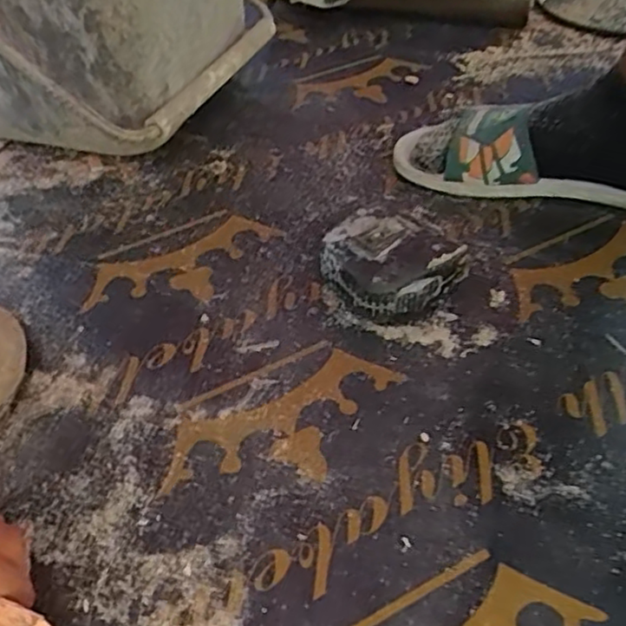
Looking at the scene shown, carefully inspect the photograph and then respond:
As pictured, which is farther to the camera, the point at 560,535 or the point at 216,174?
the point at 216,174

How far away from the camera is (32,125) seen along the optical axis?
613 mm

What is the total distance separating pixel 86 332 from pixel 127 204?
0.151 meters

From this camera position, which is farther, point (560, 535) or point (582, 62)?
point (582, 62)

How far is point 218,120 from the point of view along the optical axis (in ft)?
2.225

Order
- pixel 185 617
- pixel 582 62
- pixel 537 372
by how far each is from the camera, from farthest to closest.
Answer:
pixel 582 62
pixel 537 372
pixel 185 617

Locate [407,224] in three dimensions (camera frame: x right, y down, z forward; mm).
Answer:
(70, -65, 494)

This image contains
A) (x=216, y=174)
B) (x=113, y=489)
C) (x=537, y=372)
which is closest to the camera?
(x=113, y=489)

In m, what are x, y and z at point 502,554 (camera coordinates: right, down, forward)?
(0.103, 0.132, 0.364)

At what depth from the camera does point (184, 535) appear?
0.379 meters

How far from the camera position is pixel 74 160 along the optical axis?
2.117 ft

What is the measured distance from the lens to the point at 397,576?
359 millimetres

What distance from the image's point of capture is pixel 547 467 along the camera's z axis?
0.402 metres

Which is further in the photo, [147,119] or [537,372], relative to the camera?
[147,119]

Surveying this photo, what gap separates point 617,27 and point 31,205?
2.338 ft

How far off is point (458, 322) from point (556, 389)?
82mm

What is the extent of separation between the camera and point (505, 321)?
48.6 centimetres

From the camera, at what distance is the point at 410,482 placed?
0.398m

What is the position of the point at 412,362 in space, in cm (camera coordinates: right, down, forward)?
(6.8, 3.4, 46.0)

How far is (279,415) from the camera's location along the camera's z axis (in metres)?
0.435

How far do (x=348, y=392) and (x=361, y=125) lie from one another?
13.15 inches

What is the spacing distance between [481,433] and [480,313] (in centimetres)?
10.6

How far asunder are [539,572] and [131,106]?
473 mm
